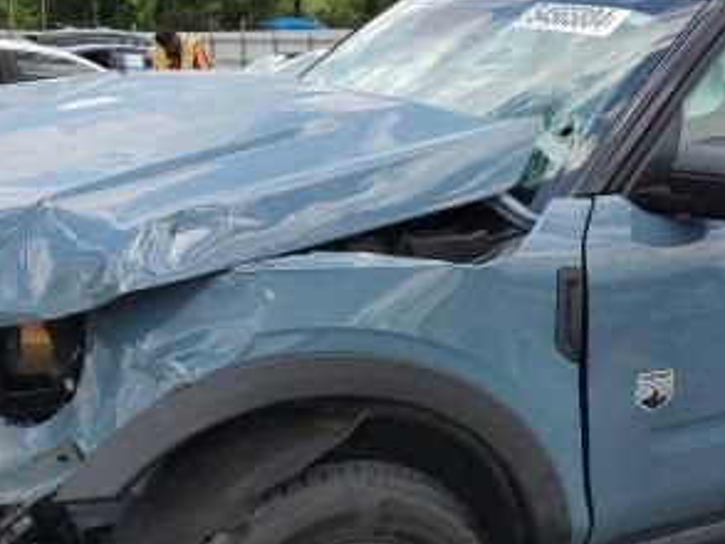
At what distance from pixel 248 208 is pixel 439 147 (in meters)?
0.48

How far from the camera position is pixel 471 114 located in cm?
308

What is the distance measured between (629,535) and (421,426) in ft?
2.18

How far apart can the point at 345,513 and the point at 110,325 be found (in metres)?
0.58

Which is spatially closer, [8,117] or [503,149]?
[503,149]

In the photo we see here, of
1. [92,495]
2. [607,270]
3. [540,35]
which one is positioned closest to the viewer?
[92,495]

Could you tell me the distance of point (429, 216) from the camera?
109 inches

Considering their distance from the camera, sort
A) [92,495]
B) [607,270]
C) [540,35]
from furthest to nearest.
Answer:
[540,35] > [607,270] > [92,495]

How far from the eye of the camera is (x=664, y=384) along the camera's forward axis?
9.39ft

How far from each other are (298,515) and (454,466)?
43 centimetres

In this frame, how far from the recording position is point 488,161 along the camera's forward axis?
9.14ft

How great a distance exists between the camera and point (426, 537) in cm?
261

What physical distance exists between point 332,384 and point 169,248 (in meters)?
0.40

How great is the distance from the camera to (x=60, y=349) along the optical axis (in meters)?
2.62

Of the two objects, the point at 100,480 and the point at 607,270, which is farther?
the point at 607,270

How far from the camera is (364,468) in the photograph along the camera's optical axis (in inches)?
102

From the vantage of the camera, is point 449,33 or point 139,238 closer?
point 139,238

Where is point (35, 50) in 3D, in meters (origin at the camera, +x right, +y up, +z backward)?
(-2.76, 1.88, -11.37)

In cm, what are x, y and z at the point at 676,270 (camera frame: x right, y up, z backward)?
(71, 0, -284)

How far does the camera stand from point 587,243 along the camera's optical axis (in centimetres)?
276

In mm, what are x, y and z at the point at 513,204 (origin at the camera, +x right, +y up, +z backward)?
(335, 151, -2836)

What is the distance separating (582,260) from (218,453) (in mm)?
871

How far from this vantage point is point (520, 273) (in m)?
2.69
